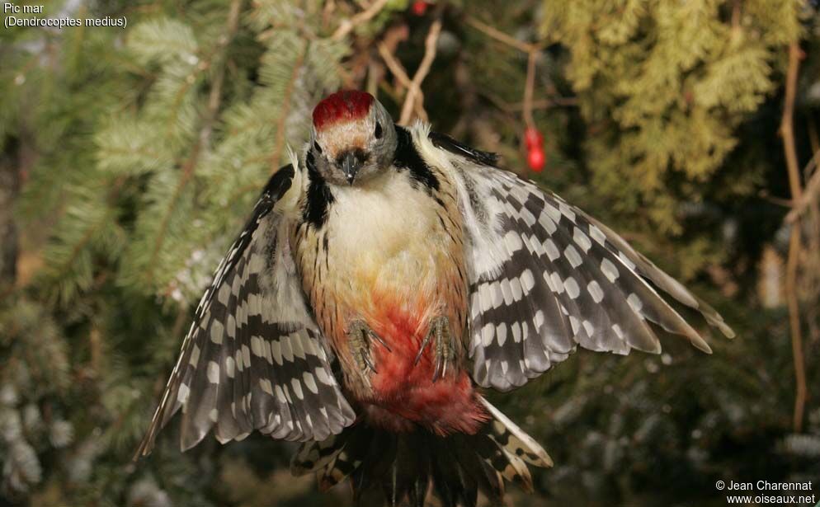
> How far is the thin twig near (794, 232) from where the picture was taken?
21.3 in.
